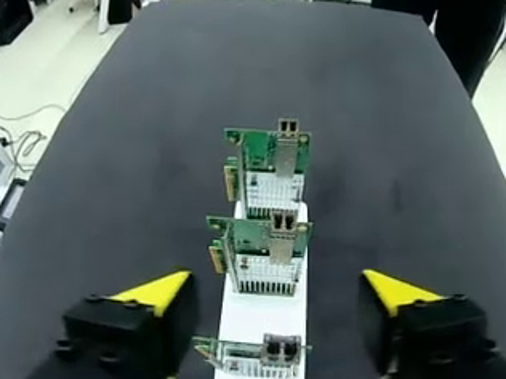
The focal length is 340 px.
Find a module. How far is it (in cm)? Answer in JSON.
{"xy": [266, 175], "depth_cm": 27.9}
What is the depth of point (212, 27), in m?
0.629
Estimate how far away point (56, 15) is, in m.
2.439
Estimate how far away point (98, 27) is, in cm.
220.9
